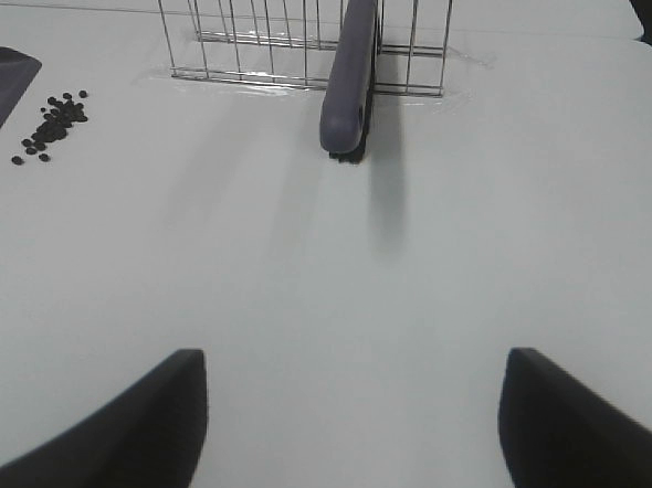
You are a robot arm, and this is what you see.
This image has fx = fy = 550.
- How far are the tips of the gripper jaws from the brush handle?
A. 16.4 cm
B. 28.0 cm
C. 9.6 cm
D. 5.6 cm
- B
